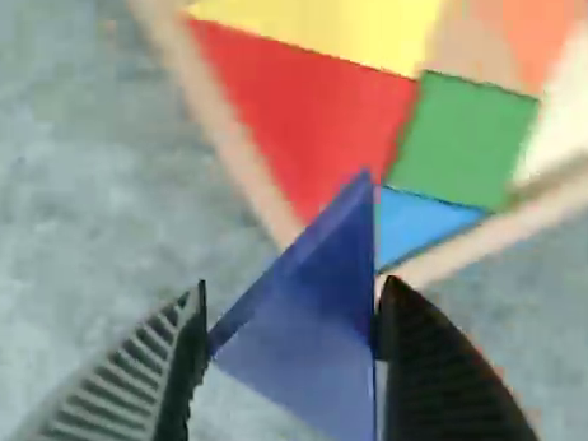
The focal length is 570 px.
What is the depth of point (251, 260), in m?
0.193
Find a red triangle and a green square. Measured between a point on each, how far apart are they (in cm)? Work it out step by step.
Red triangle: at (325, 116), depth: about 17.1 cm
Green square: at (466, 129), depth: about 17.1 cm
Difference in the image plane: about 4.2 cm
Depth difference = 17.1 - 17.1 = 0.0 cm
Total distance = sqrt(difference in the image plane^2 + depth difference^2) = sqrt(4.2^2 + 0.0^2) = 4.2 cm
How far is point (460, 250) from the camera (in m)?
0.185
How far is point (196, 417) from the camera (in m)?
0.213
